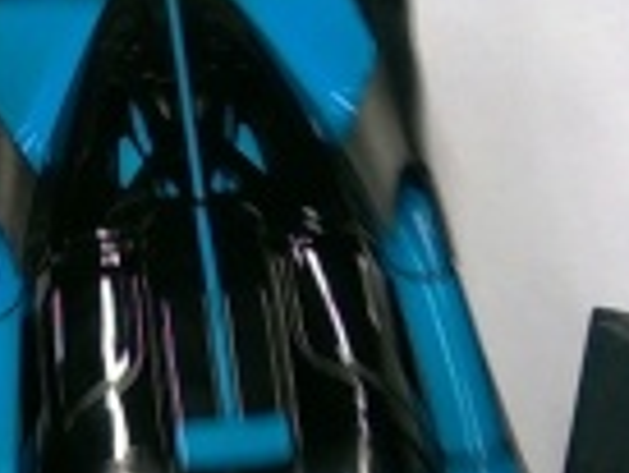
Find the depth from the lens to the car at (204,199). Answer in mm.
117 millimetres
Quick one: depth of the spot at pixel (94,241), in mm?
119 millimetres
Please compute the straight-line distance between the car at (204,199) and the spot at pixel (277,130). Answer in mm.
13 millimetres
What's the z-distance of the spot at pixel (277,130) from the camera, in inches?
4.8 inches
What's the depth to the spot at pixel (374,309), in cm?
12.0 centimetres
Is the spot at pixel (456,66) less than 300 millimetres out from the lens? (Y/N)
Y
